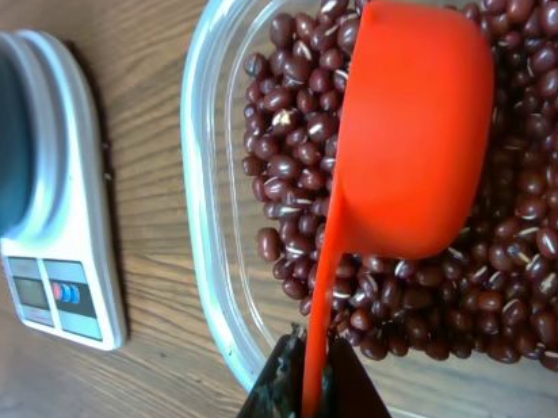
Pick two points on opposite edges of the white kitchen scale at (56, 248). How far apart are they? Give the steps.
Physical span ≈ 21.3 cm
Edges: (32, 31), (69, 339)
Span in the image = √((69 − 32)² + (339 − 31)²) = 310 px
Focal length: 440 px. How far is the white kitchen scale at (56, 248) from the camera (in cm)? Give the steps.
Distance from the camera = focal length × physical span ÷ span in the image = 440 × 21.3 ÷ 310 = 30.2 cm
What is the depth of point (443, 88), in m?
0.085
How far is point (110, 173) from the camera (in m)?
0.289
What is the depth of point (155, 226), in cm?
26.3
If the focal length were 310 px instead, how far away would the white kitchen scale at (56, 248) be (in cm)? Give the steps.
Distance from the camera = focal length × physical span ÷ span in the image = 310 × 21.3 ÷ 310 = 21.3 cm
